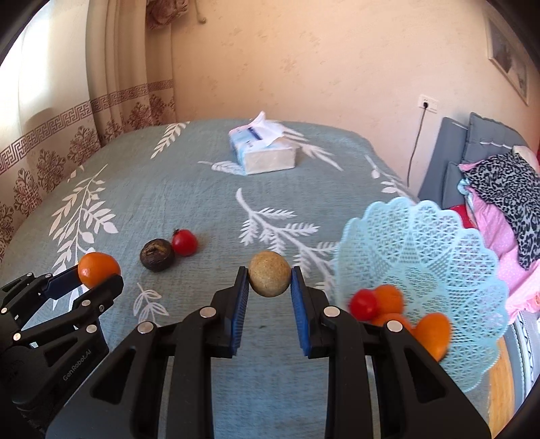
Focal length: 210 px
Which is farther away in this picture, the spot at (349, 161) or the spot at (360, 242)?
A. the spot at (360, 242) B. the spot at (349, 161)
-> B
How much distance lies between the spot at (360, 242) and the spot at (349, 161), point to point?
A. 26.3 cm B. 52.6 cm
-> A
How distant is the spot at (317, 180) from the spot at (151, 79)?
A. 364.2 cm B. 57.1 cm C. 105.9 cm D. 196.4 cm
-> C
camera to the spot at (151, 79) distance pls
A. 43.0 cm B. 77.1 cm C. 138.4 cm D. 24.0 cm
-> B
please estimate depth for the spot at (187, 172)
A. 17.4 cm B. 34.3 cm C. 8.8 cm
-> B
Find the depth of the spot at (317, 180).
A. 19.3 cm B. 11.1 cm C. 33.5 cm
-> C
